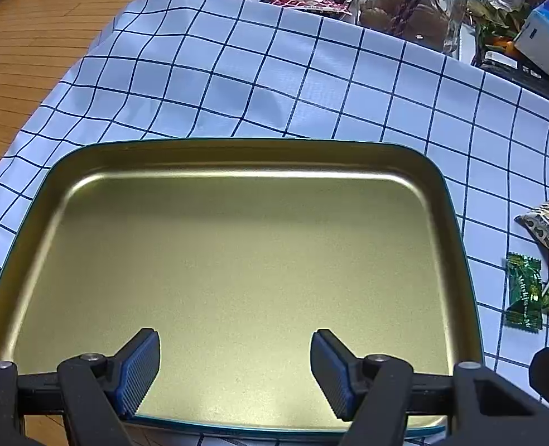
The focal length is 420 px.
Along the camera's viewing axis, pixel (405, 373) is 90 millimetres out.
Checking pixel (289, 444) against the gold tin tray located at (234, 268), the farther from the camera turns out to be the gold tin tray located at (234, 268).
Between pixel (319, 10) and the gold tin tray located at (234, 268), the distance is 300 millimetres.
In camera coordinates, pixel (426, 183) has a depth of 308 millimetres.
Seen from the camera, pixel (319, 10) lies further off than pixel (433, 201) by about 106 millimetres.
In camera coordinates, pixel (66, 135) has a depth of 369 millimetres.
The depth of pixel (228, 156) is 326 millimetres.
